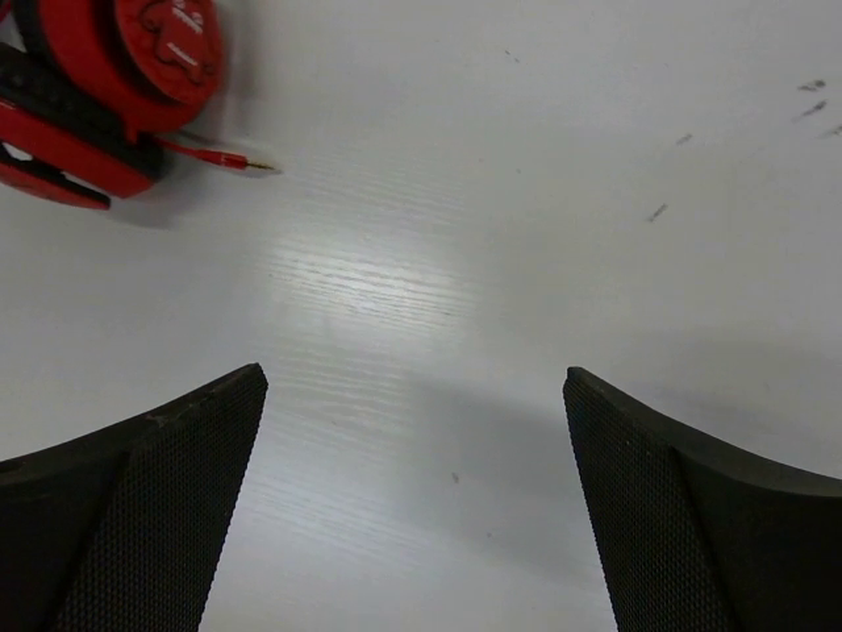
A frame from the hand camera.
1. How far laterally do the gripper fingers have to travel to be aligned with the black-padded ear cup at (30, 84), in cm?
15 centimetres left
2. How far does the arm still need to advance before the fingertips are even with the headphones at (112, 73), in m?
0.13 metres
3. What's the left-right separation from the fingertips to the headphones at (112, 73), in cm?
13 centimetres left
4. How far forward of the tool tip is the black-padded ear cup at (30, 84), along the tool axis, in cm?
12 centimetres
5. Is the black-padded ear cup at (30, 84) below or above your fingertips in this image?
above
